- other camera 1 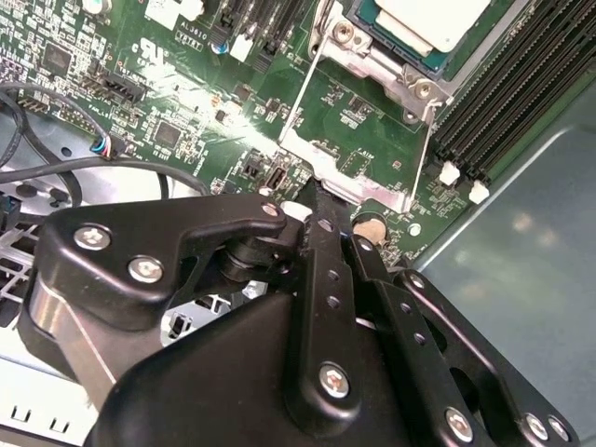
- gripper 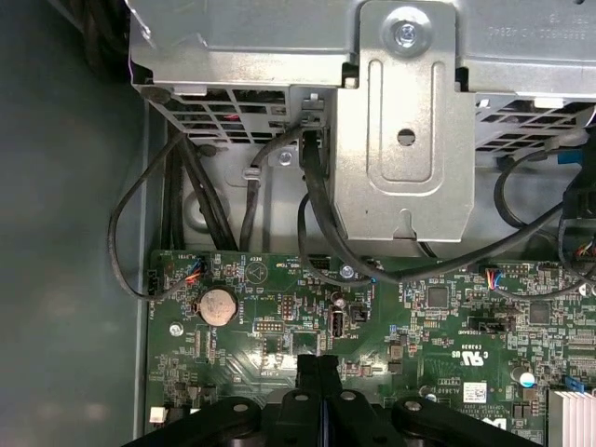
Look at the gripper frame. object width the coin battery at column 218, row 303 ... 0.02 m
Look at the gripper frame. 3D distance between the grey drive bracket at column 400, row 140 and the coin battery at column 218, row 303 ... 0.13 m
